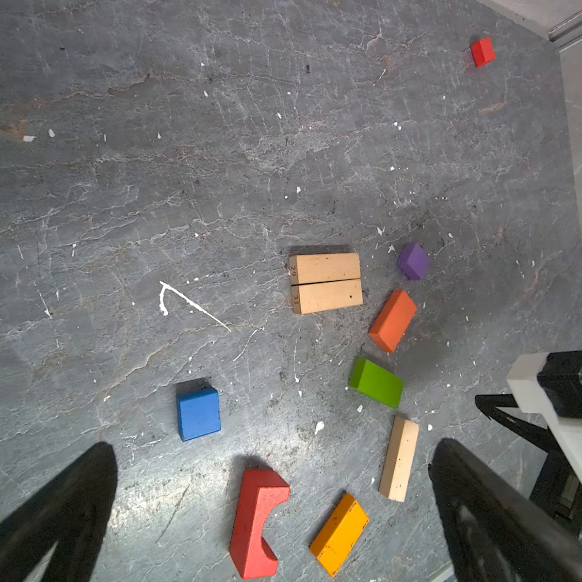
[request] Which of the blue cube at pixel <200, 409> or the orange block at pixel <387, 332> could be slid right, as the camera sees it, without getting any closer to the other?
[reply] the orange block
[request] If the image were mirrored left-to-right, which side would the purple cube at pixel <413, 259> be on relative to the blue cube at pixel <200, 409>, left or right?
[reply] left
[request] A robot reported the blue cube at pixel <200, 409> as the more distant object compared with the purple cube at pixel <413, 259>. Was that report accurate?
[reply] no
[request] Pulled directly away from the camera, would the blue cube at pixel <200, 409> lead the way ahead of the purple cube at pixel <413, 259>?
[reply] no
